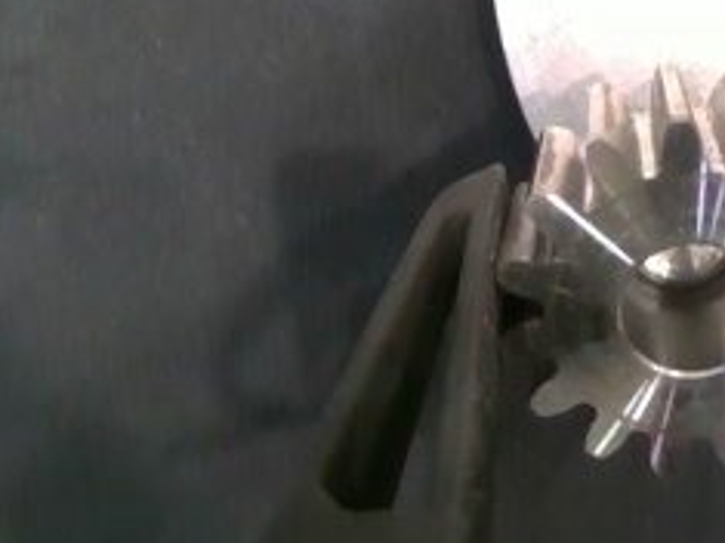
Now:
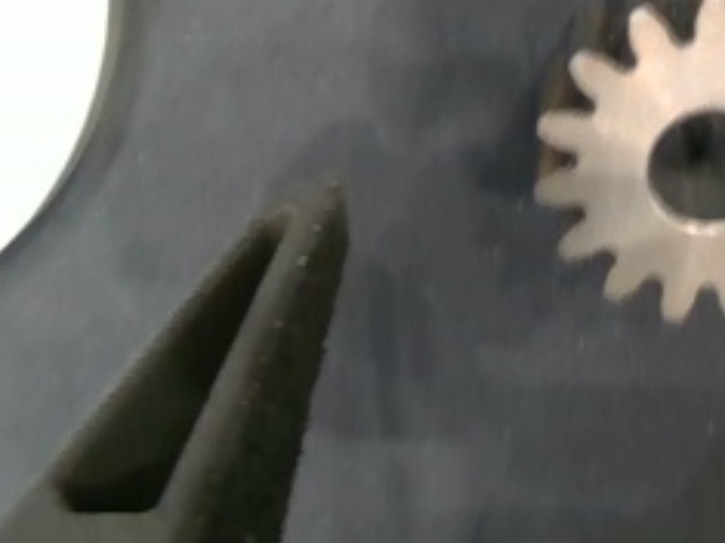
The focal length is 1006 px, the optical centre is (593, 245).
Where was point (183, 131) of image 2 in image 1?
out of view
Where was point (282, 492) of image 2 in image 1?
on the gripper
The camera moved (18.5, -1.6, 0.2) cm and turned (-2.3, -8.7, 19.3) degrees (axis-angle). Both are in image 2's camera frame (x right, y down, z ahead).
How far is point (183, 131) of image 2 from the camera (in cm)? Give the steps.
Match in image 1: out of view, so can't triangulate
Estimated depth ≈ 14.4 cm
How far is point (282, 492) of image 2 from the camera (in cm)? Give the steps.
Match in image 1: it moves with the camera, so can't triangulate
Estimated depth ≈ 9.8 cm
